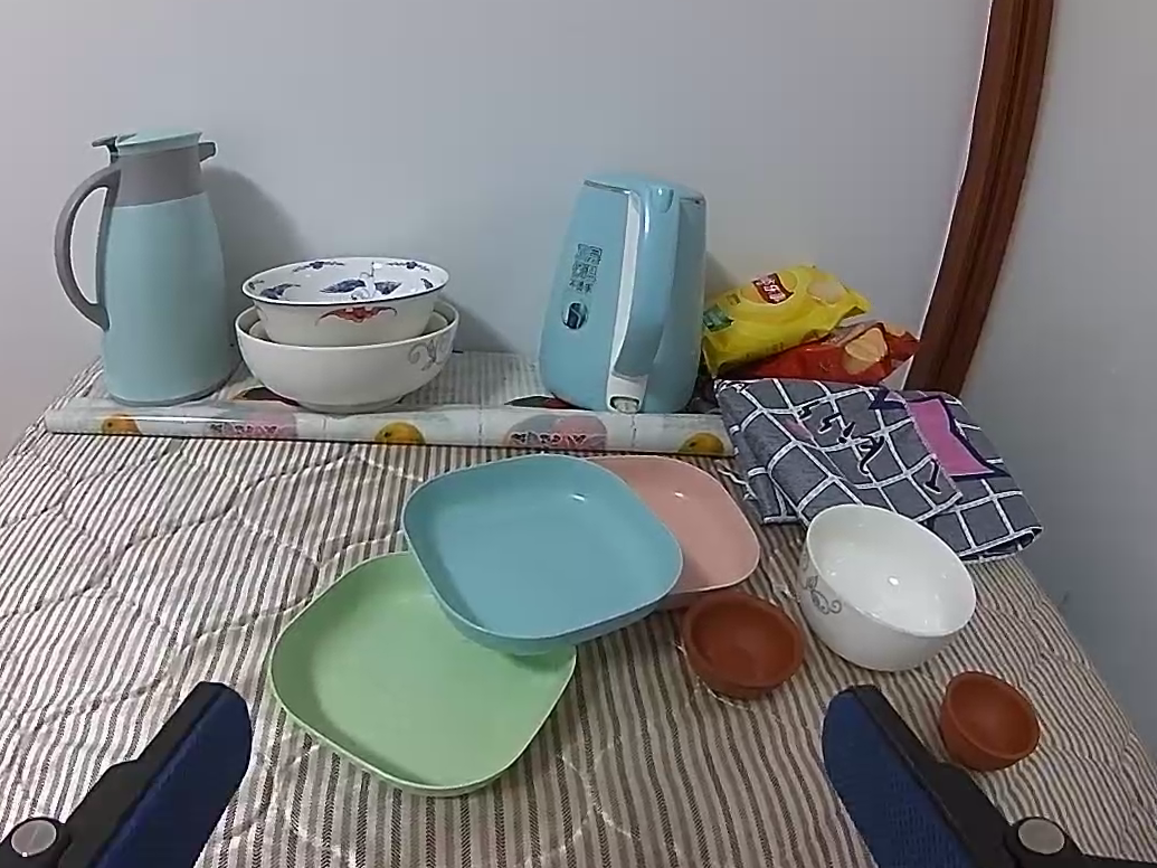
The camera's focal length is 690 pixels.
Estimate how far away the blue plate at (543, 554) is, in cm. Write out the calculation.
Actual size: about 13.7 cm
Opposite edges: (432, 590), (647, 506)
Size in the image = sqrt((647 - 432)^2 + (590 - 506)^2) = 231 px
Distance = focal length * actual size / size in the image = 690 * 13.7 / 231 = 40.9 cm
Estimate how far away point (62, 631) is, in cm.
34.5
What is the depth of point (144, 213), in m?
0.47
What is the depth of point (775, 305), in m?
0.63
